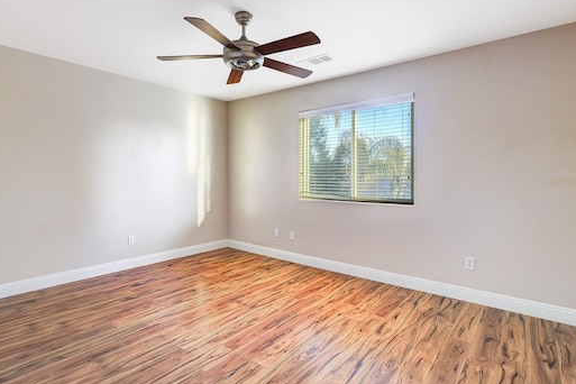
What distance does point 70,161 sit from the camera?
3.48 meters

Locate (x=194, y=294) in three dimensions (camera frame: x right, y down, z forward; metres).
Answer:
(-0.98, 1.07, 3.23)

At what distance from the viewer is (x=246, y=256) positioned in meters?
4.75

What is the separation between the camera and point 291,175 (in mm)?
4511

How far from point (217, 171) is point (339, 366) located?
3.77 meters

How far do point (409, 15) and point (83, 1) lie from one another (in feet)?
8.26

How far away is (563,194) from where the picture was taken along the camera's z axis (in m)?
2.66

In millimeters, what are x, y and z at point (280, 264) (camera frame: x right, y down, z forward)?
(-116, 1015, 4380)

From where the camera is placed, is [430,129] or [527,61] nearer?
[527,61]

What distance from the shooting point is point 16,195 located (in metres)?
3.12

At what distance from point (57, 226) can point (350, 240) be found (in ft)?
11.3

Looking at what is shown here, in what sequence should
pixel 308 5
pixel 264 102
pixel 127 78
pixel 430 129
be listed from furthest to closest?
pixel 264 102 → pixel 127 78 → pixel 430 129 → pixel 308 5

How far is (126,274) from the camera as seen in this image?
12.6ft

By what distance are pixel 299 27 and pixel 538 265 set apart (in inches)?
117

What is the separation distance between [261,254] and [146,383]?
3.02 m

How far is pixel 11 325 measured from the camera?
8.37 ft

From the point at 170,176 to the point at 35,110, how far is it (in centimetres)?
175

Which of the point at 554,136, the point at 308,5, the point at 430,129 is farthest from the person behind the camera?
the point at 430,129

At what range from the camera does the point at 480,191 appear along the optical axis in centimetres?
303

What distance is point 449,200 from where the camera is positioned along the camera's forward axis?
3.21 m

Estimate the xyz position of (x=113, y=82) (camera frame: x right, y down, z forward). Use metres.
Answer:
(-2.23, -1.41, 3.81)

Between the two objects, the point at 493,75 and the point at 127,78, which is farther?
the point at 127,78
